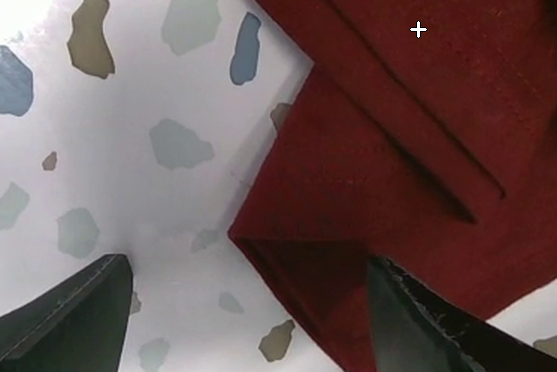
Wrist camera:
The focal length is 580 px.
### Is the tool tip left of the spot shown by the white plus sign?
yes

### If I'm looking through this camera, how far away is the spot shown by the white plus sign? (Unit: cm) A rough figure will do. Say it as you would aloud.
twelve centimetres

